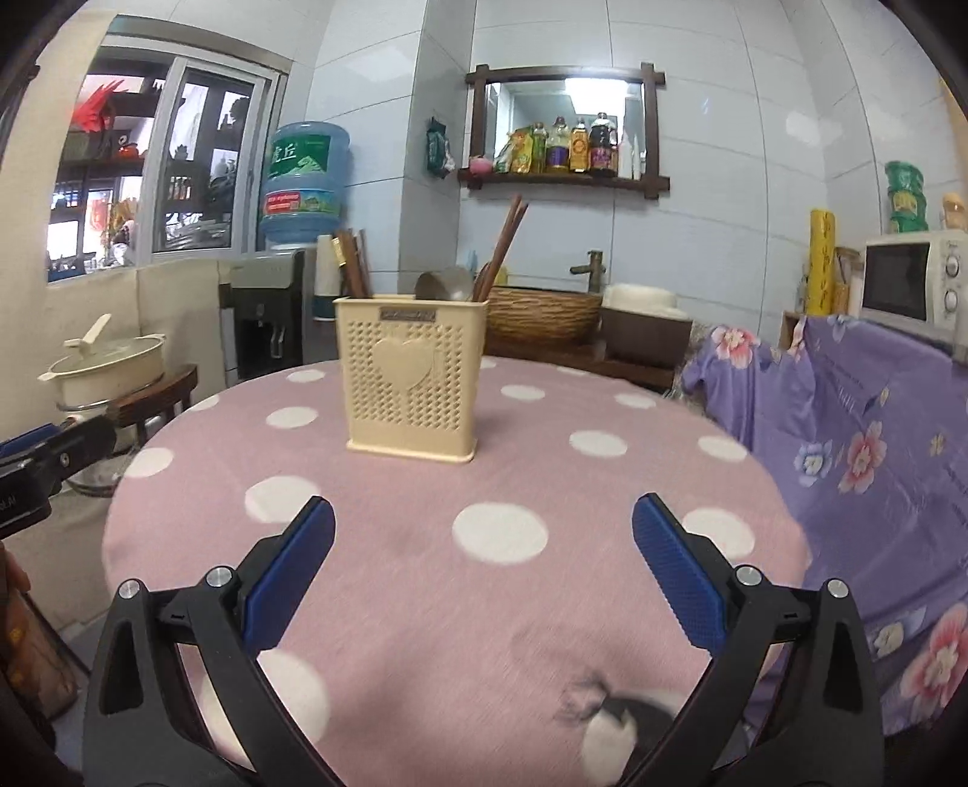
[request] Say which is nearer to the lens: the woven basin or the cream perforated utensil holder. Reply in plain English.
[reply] It looks like the cream perforated utensil holder is nearer.
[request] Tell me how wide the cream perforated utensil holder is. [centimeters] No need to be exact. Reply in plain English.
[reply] About 13 cm.
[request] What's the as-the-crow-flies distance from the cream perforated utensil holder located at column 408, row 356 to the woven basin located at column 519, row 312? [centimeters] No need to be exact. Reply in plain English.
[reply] ~65 cm
